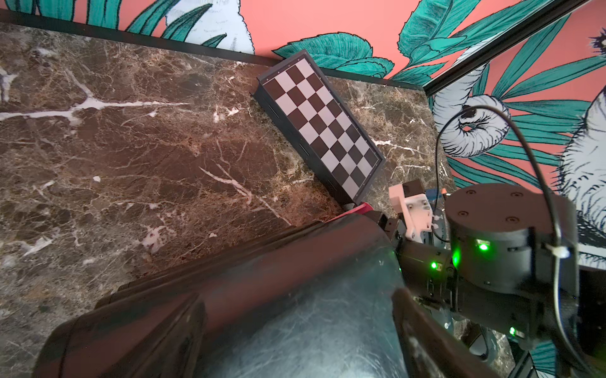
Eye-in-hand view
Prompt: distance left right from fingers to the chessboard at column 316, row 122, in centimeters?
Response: 3.2 centimeters right

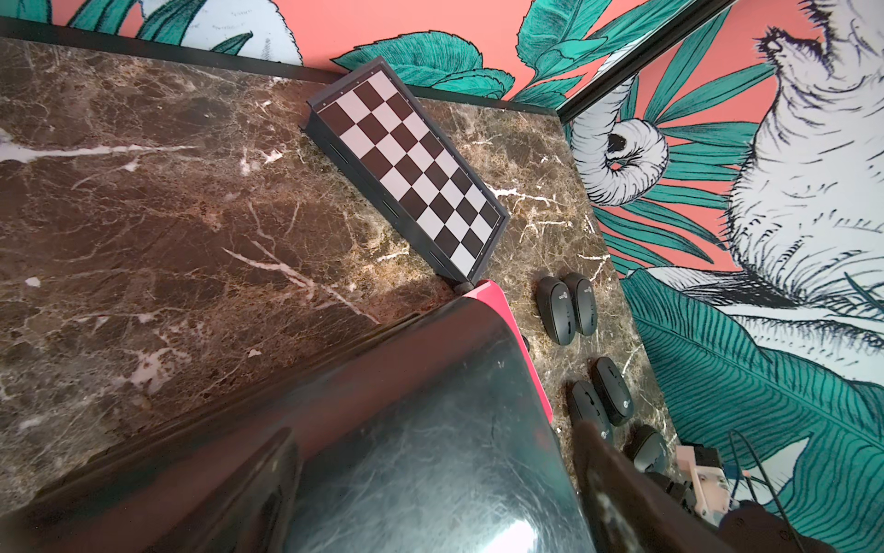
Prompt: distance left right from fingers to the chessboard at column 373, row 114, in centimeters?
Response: 6.6 centimeters left

